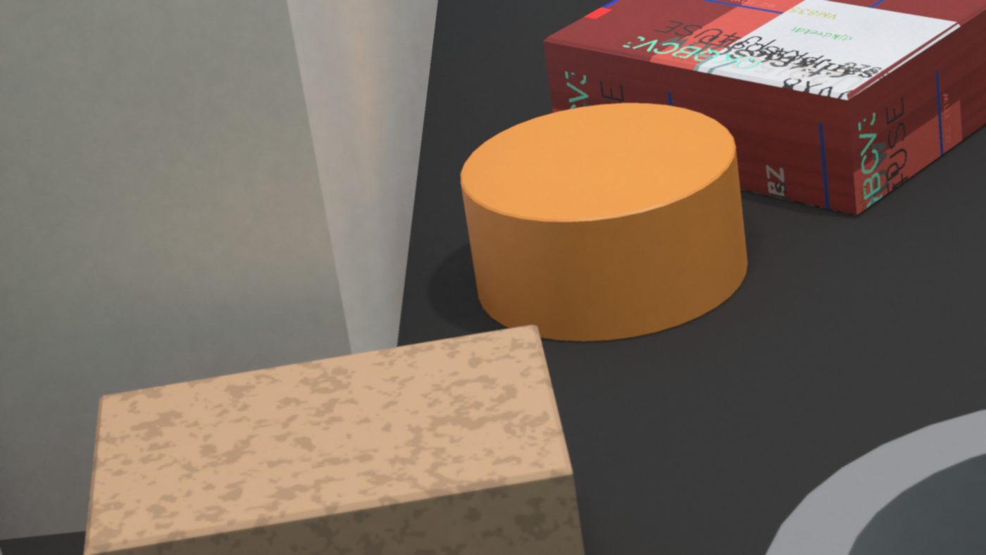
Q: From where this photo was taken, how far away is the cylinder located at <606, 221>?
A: Somewhere near 45.9 centimetres.
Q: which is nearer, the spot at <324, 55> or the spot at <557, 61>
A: Going with the spot at <324, 55>.
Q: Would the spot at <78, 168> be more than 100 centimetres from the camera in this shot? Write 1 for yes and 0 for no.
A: 0
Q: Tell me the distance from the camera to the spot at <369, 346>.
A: It's roughly 44.1 centimetres from the lens.
